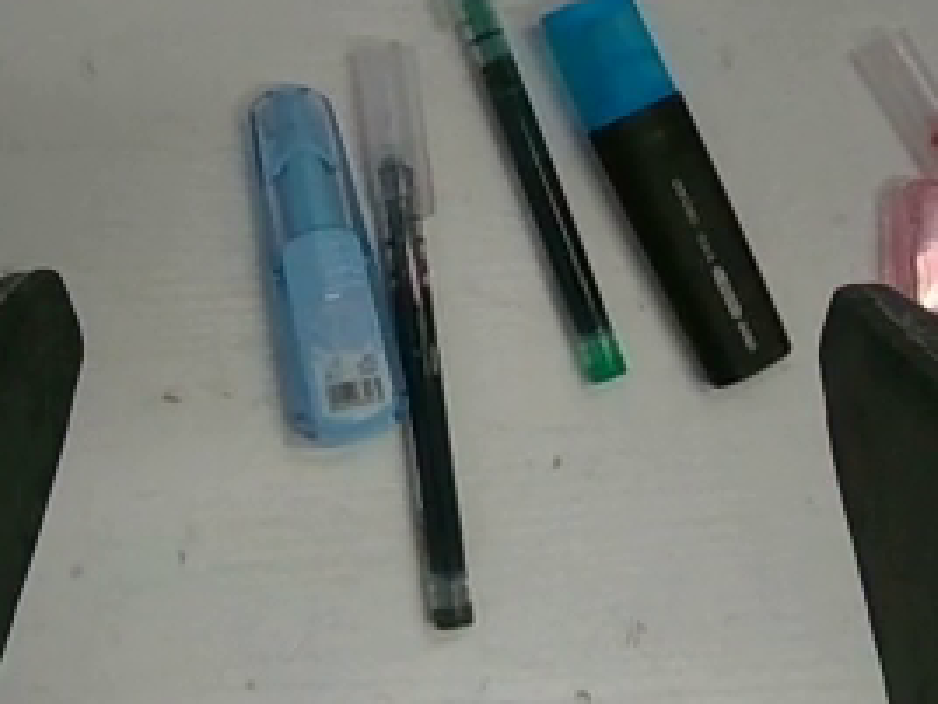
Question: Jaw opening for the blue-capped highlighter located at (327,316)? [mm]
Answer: approx. 24 mm

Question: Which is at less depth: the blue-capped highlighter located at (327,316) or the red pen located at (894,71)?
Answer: the blue-capped highlighter

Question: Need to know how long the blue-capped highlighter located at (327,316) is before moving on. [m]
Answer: approx. 0.084 m

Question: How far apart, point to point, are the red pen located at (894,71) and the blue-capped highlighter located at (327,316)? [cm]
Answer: approx. 17.6 cm

